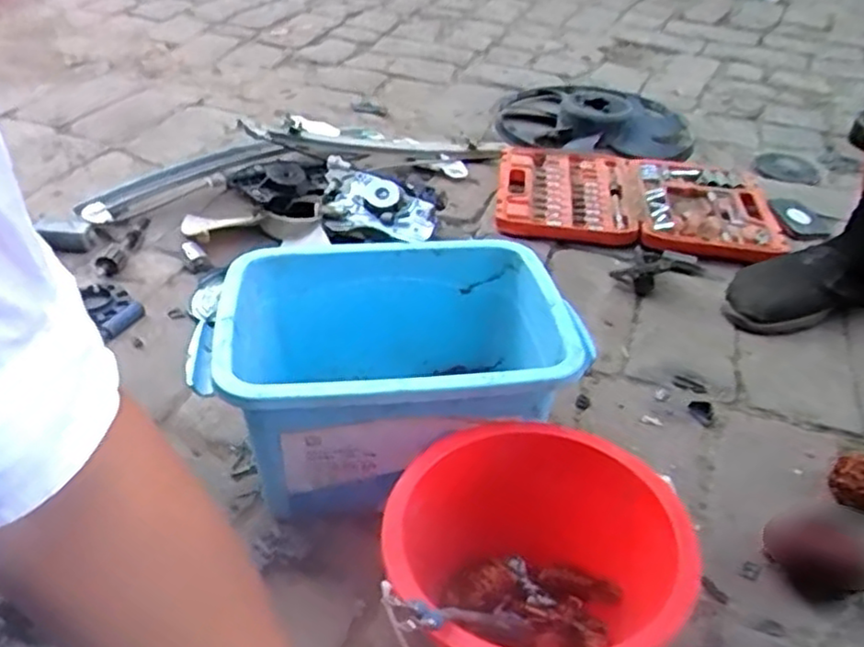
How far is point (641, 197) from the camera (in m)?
0.989
